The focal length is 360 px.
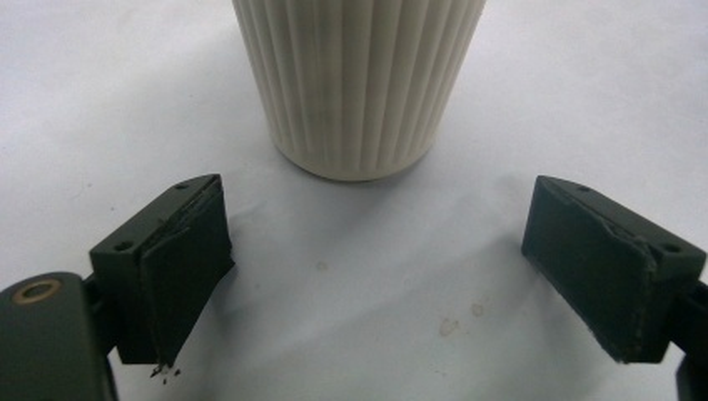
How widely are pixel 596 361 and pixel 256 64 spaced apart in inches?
4.43

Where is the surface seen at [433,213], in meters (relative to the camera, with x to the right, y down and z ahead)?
(0.023, 0.004, 0.108)

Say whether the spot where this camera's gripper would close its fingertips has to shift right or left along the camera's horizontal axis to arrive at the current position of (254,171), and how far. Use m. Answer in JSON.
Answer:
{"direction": "left", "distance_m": 0.041}

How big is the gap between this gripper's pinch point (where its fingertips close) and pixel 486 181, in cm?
3.3

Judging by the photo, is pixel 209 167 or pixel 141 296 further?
pixel 209 167

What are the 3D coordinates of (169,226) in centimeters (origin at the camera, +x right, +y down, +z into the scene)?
(-3.5, 0.5, 6.9)

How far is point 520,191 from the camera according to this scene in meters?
0.112

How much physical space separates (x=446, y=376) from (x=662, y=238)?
55mm

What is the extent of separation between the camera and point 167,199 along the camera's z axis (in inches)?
3.04

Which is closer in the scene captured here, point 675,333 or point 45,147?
point 675,333

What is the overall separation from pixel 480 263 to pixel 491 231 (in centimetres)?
1.1

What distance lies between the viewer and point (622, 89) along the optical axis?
0.430ft

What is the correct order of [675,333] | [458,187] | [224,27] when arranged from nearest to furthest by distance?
[675,333] < [458,187] < [224,27]

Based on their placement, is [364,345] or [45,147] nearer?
[364,345]

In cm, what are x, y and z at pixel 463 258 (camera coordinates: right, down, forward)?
(3.1, 1.6, 10.2)

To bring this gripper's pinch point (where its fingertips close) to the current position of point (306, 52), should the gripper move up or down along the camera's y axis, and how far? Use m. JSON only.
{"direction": "up", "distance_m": 0.031}

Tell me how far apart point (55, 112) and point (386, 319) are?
0.414 feet

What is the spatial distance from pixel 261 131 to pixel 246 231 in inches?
1.38

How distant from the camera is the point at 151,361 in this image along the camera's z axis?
65 millimetres

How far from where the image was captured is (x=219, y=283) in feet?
0.319

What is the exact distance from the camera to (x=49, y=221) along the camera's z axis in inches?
4.07

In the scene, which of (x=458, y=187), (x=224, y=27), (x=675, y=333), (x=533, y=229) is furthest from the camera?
(x=224, y=27)

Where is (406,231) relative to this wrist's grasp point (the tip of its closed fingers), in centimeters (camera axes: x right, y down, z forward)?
(0.5, 0.7, -0.6)

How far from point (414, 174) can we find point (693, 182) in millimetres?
89

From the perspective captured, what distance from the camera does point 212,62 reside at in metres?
0.132

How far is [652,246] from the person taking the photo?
0.060m

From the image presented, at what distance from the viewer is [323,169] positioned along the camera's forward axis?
0.106m
